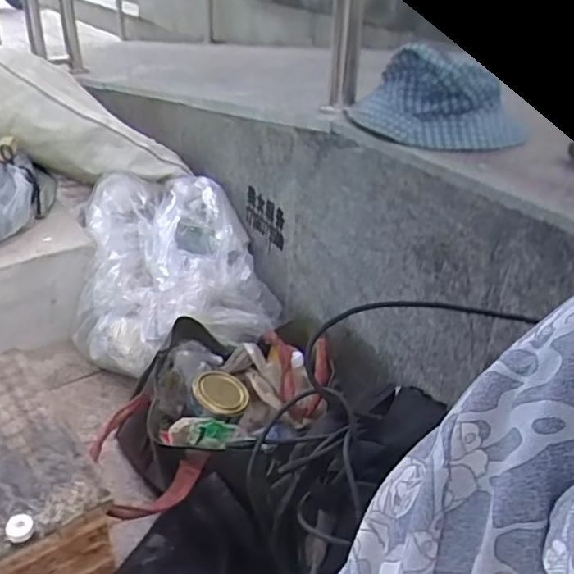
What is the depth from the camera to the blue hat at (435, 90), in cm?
82.7
